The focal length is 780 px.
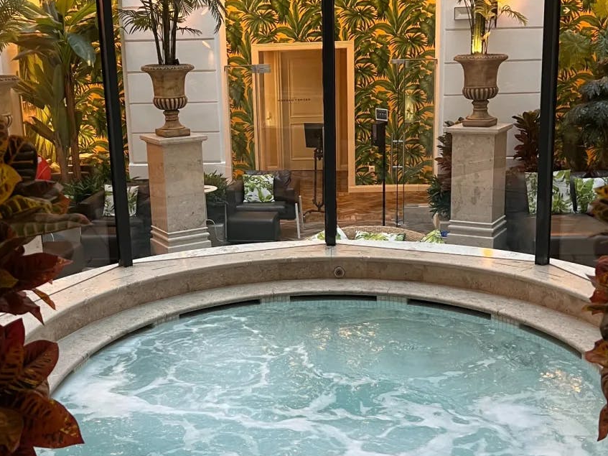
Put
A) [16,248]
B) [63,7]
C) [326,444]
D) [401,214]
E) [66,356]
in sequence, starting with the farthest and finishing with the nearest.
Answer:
[401,214] → [63,7] → [66,356] → [326,444] → [16,248]

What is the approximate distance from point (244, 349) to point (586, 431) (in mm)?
2143

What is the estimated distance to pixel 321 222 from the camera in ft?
21.5

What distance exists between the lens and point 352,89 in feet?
20.9

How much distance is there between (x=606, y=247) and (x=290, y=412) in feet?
8.89

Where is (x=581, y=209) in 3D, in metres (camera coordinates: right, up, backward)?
(2.02, 0.14, -5.76)

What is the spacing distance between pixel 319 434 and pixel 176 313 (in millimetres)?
1928

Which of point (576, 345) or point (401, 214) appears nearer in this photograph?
point (576, 345)

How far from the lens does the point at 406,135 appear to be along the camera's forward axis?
21.2 feet

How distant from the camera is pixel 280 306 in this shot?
19.2 feet

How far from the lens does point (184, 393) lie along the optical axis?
4500 mm

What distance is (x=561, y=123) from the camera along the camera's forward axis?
5652mm

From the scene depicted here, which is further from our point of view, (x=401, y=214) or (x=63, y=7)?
(x=401, y=214)

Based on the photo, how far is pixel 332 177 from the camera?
635 centimetres

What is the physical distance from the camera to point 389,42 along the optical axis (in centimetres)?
632

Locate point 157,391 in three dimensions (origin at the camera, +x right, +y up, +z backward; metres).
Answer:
(-0.86, -0.96, -4.52)

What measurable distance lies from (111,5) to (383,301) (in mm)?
3000

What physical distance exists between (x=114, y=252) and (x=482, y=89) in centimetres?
320

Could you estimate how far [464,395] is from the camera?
4399 mm

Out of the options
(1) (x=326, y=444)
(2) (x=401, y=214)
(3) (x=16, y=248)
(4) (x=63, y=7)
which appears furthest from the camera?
(2) (x=401, y=214)

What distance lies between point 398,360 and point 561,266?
5.37 feet

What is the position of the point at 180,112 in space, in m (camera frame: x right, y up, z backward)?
(-1.02, 0.95, -6.37)

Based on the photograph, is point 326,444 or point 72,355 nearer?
point 326,444
